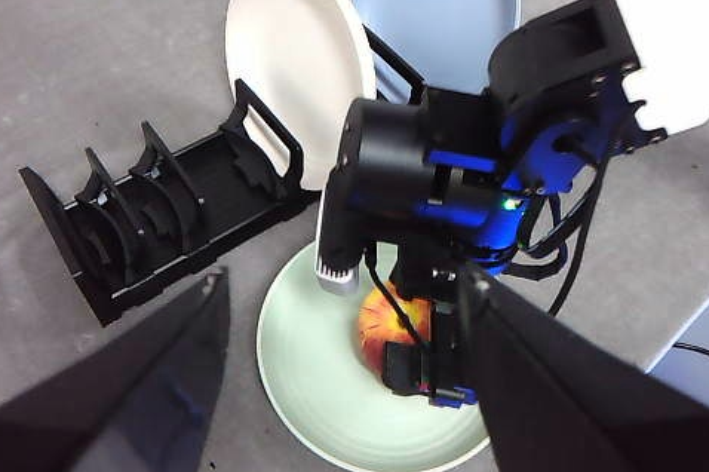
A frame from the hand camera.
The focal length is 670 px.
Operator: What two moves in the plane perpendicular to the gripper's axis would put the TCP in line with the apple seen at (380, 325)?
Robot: right 0.9 inches, down 8.1 inches
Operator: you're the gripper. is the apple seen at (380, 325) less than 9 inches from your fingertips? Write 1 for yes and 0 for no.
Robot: 0
